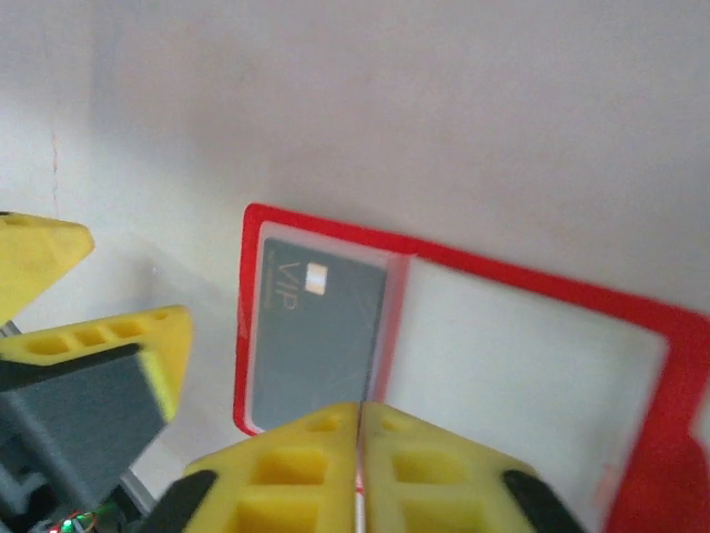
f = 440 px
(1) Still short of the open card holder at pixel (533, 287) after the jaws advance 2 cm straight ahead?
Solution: Yes
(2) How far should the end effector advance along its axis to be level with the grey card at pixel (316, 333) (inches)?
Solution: 2.8 in
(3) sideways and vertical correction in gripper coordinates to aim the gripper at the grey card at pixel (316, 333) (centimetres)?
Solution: 1.6 cm left / 2.7 cm down
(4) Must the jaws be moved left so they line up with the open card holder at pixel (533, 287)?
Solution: No
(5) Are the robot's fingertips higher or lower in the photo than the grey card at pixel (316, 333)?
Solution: Lower
